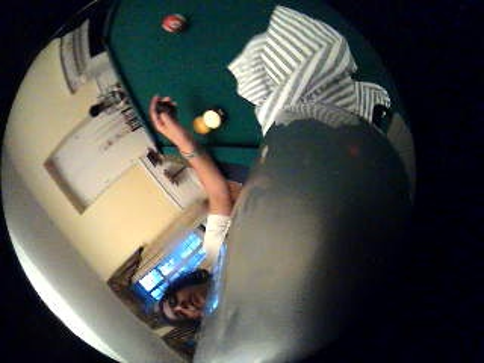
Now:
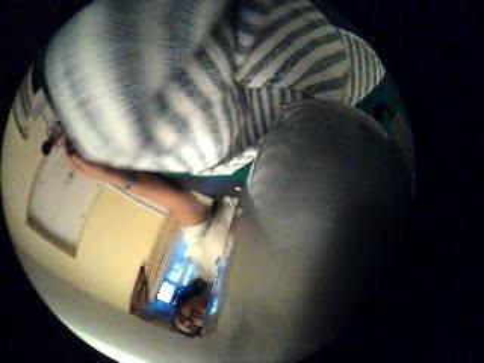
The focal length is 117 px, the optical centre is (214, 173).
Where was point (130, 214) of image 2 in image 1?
[151, 196]
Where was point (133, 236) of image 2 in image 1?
[146, 217]
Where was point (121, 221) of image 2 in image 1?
[140, 199]
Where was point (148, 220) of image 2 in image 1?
[165, 207]
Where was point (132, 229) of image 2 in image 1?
[147, 209]
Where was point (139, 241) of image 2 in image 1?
[150, 223]
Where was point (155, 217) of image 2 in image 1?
[172, 206]
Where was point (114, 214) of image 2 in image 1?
[136, 190]
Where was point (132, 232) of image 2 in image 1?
[146, 212]
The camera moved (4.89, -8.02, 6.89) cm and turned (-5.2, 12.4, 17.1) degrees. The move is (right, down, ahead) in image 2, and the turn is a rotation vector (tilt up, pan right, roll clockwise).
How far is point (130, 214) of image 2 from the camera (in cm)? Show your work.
In image 1: (151, 196)
Lens distortion: too large to triangulate
Depth ≈ 205.0 cm
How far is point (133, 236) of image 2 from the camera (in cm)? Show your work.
In image 1: (146, 217)
Lens distortion: too large to triangulate
Depth ≈ 194.8 cm
